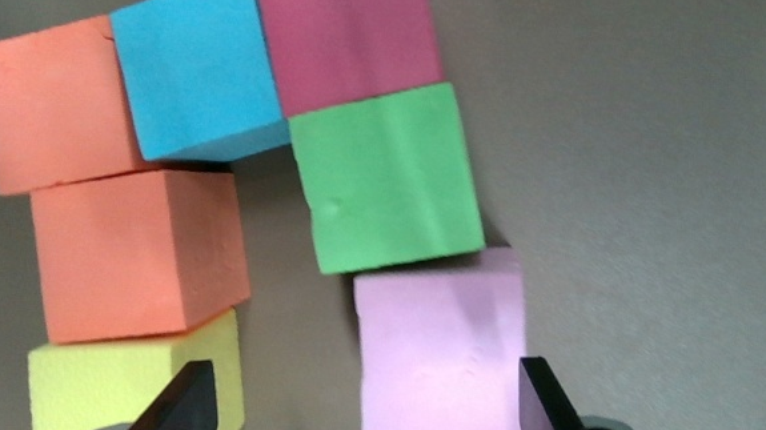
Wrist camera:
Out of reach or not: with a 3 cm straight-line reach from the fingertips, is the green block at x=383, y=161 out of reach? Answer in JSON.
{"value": true}
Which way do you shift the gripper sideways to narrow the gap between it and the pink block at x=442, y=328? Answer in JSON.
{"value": "right"}
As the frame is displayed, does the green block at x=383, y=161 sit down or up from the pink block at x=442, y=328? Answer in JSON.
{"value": "up"}
